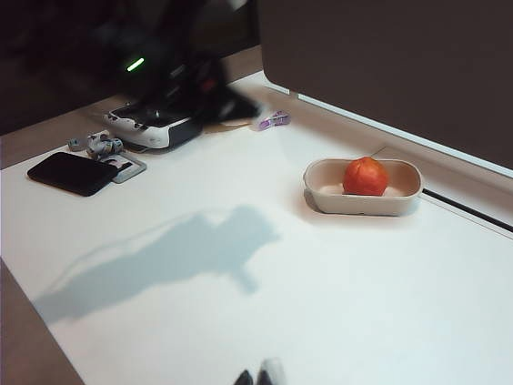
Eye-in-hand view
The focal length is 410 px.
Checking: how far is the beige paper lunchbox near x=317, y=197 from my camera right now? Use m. Around 0.658 meters.
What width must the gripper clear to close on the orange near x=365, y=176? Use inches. Around 2.8 inches.
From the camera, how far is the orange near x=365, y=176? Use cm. Around 65.4 centimeters.
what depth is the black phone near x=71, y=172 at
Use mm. Around 787 millimeters.
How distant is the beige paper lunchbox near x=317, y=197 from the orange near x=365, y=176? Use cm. Around 8.2 centimeters.
